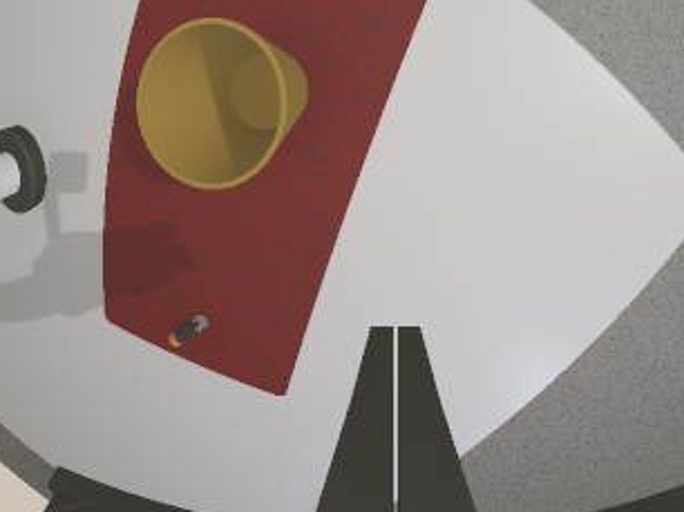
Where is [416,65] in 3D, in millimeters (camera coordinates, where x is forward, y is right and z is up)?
(250, 49, 128)

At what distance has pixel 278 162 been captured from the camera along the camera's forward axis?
29.5cm

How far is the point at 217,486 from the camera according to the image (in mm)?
526

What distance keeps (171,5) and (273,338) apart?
0.297m

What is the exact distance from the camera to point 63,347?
446 mm

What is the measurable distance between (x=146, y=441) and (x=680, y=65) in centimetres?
140.6

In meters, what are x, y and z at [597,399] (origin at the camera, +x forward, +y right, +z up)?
(1.230, 0.919, -0.562)

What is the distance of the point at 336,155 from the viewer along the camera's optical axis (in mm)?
286

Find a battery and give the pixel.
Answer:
(188, 329)

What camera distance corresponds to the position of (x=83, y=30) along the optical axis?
26.7 cm

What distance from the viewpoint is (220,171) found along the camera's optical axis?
0.715 feet

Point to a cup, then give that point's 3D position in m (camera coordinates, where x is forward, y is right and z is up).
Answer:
[217, 101], at (0.260, -0.089, 0.104)

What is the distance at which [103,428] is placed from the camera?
516mm

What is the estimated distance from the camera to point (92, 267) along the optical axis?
0.373 metres
